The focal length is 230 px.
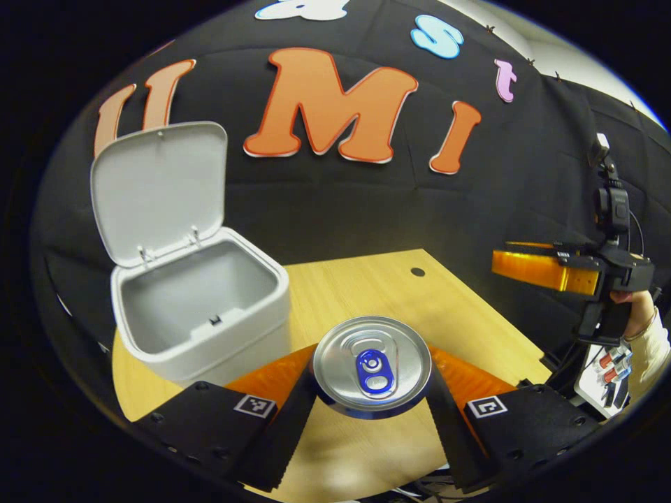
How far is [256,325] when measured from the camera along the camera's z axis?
8.81 inches

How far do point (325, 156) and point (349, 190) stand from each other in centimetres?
13.0

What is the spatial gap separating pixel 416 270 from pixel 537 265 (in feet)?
1.380

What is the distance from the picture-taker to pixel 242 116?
0.338m

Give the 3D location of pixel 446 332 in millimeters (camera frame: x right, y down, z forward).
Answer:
(212, 180, 369)

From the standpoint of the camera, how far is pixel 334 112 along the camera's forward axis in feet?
1.290

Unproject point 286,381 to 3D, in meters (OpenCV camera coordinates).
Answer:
(-0.027, 0.071, 0.091)

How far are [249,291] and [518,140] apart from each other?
40.33 inches

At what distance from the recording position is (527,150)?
20.54 inches

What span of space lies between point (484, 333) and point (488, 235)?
27.41 inches

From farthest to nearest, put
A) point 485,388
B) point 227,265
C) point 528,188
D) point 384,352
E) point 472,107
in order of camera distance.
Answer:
point 528,188, point 472,107, point 227,265, point 384,352, point 485,388

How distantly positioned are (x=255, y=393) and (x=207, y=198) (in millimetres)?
317

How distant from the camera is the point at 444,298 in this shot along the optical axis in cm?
46.6

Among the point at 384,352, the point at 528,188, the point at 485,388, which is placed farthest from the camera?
the point at 528,188

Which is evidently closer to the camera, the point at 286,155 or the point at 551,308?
the point at 286,155

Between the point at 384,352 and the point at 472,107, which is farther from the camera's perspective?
the point at 472,107

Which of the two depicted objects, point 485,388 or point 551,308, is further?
point 551,308

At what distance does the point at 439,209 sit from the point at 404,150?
0.305 metres

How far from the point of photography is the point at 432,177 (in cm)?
61.0

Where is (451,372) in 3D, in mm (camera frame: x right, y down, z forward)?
(58, 73, 89)

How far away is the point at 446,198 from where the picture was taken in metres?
0.692

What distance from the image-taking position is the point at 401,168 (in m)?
0.559

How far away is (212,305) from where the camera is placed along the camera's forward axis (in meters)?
0.394
